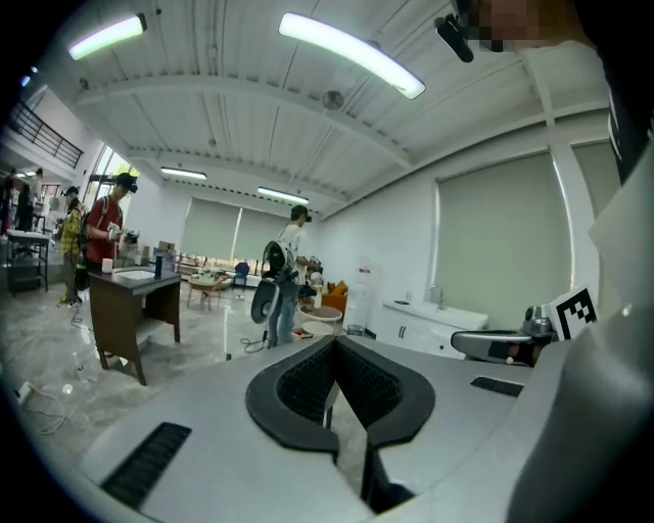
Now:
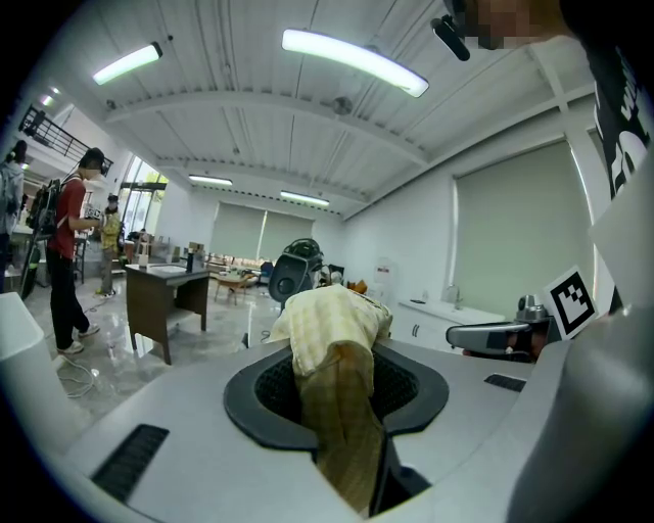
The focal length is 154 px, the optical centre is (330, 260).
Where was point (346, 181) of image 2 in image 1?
[328, 179]
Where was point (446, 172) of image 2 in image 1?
[429, 175]
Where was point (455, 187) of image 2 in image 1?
[437, 191]
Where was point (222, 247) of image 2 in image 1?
[193, 247]
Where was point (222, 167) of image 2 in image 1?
[196, 159]
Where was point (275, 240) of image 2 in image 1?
[250, 239]
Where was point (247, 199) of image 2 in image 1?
[222, 195]
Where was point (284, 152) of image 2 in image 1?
[264, 146]
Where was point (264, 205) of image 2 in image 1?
[239, 202]
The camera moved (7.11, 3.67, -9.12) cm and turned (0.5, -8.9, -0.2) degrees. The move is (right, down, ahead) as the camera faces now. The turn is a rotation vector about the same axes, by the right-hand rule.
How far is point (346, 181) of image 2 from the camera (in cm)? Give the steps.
Same point in image 1: (328, 179)
Lens distortion: small
Corrected for the turn = (328, 179) rotated by (-0.5, 8.9, 0.2) degrees = (352, 180)
Shift in x = 352 - 346 = 6 px, too small to triangulate
Depth ~ 306.4 cm
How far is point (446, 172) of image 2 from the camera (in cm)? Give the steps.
Same point in image 1: (429, 175)
Lens distortion: too large to triangulate
Depth ~ 168.9 cm
